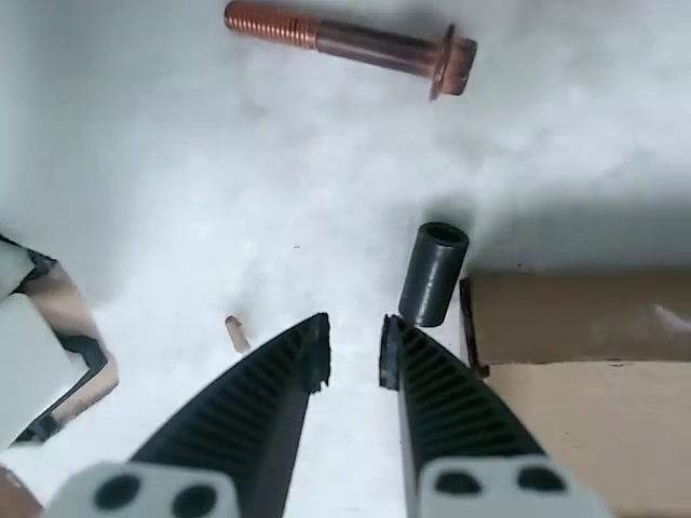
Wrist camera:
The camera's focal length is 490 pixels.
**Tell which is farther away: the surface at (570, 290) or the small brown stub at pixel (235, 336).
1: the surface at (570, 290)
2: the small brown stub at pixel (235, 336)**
2

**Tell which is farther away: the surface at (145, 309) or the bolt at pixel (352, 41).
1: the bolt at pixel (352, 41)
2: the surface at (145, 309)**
2

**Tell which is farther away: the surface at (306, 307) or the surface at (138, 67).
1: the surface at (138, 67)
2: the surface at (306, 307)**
2

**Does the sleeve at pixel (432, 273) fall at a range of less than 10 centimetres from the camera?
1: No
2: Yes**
1

